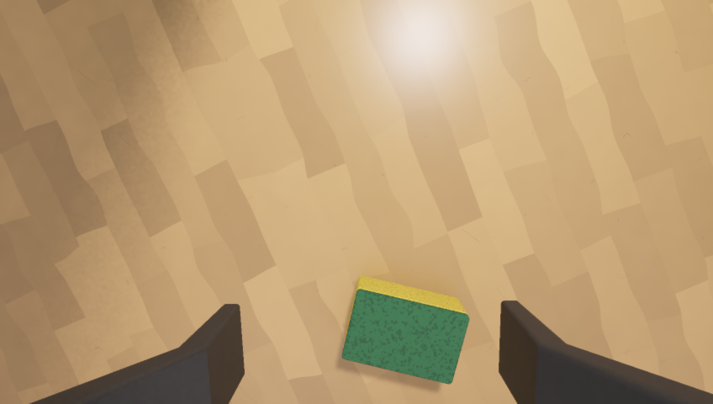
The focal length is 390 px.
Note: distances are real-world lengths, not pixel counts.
Quick check: how far is the spot at pixel (x=446, y=366) from the spot at pixel (x=421, y=190)? Answer: Approx. 14.2cm.
Check: the sponge at pixel (x=405, y=330) nearer than 71cm to camera? Reply YES or NO. Answer: YES.
how far is the sponge at pixel (x=405, y=330) from the spot at pixel (x=378, y=178) in real life Answer: Approx. 12.4cm.
Estimate the distance between the camera and the spot at pixel (x=378, y=178). Answer: Approx. 32.8cm.
The spot at pixel (x=201, y=275) — depth? Answer: Approx. 34.6cm.
What's the distance to the spot at pixel (x=446, y=366) from the camera position? Answer: Approx. 30.2cm.
The spot at pixel (x=339, y=383) is how far from the spot at pixel (x=593, y=287)? Answer: Approx. 23.8cm.
What's the distance from my viewpoint to the spot at pixel (x=641, y=143)? Answer: Approx. 31.4cm.
